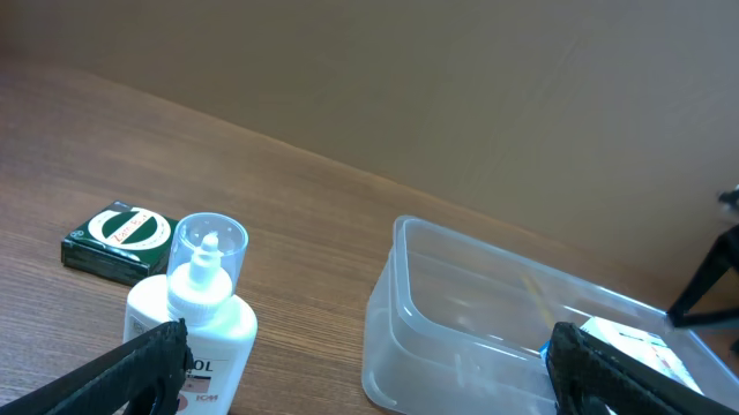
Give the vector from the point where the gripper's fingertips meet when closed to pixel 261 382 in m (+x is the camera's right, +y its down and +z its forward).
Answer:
(-0.073, 0.086, 0.161)

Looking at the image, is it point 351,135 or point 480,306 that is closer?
point 480,306

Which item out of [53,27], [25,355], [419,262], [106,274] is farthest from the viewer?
[53,27]

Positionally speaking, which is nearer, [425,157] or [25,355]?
[25,355]

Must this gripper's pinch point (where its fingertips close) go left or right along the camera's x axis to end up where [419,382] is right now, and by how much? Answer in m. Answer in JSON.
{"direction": "right", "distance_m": 0.036}

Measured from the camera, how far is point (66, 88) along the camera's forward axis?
483 millimetres

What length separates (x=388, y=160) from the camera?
2.019ft

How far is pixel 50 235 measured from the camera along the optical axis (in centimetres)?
29.0

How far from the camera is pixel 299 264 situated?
373 millimetres

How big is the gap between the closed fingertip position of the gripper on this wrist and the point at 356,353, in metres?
0.23

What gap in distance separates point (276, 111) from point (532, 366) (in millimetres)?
482

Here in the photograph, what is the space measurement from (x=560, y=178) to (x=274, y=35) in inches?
19.92

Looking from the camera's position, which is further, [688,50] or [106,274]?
[688,50]

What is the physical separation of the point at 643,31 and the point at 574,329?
606 mm

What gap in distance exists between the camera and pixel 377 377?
26.7 cm

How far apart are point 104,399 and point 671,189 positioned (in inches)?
32.30

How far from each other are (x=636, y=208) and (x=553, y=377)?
2.361 feet

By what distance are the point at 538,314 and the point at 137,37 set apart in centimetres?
61.6

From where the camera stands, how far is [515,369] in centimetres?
24.5

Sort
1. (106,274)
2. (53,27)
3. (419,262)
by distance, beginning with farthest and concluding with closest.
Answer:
(53,27) → (419,262) → (106,274)

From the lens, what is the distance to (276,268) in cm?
35.6

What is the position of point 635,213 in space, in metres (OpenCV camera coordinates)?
(0.482, 0.009, 0.672)

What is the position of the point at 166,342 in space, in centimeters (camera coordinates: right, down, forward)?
(-4.7, 3.1, 8.6)

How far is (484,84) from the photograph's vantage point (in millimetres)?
550

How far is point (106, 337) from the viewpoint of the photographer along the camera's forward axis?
0.24 metres

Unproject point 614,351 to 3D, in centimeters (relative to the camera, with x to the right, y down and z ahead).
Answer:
(5.0, 2.9, 7.5)

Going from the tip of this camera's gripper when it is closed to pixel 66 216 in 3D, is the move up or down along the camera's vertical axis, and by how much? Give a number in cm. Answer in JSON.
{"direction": "up", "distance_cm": 2.8}
